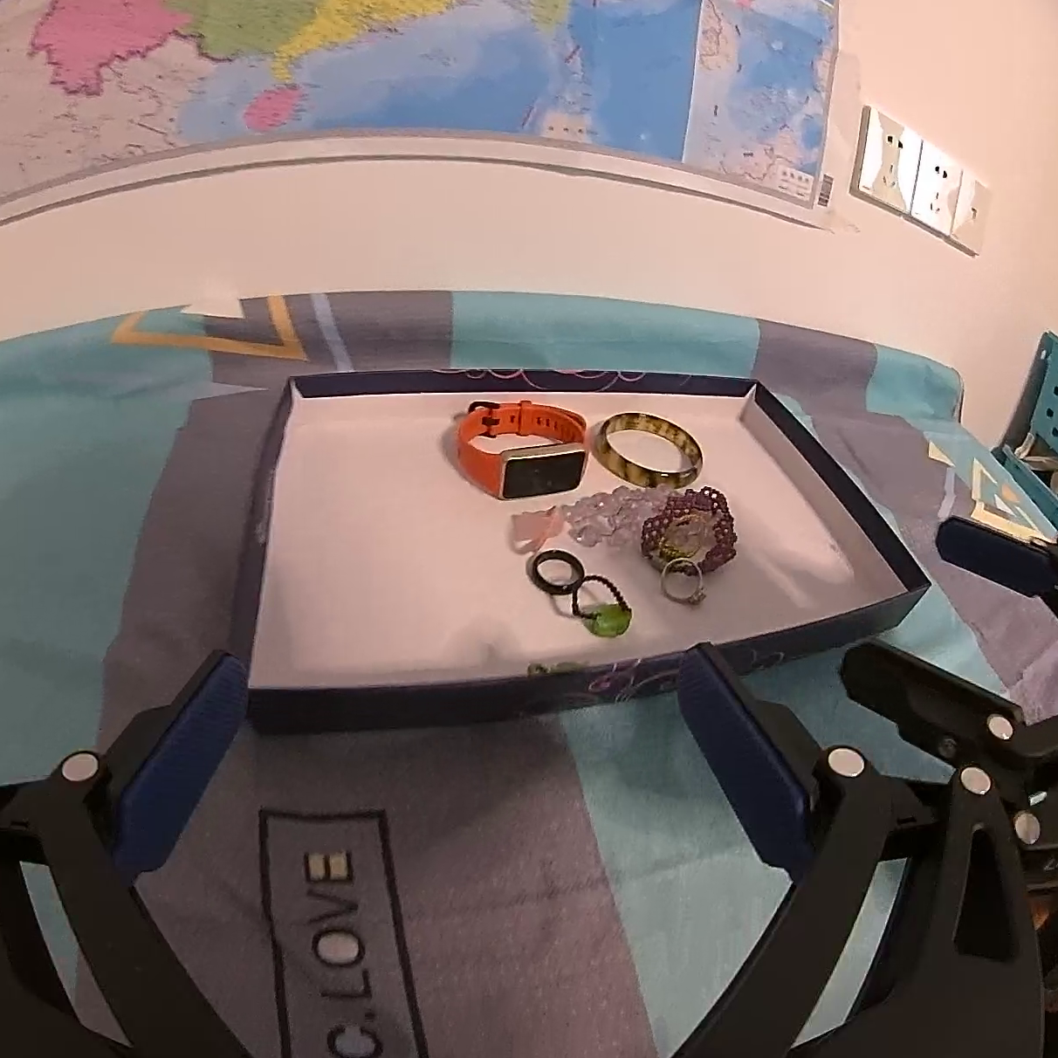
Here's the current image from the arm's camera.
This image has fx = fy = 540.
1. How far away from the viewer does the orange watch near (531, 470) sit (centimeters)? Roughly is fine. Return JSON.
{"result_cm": 24}
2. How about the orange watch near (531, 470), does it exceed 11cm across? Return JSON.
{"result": false}
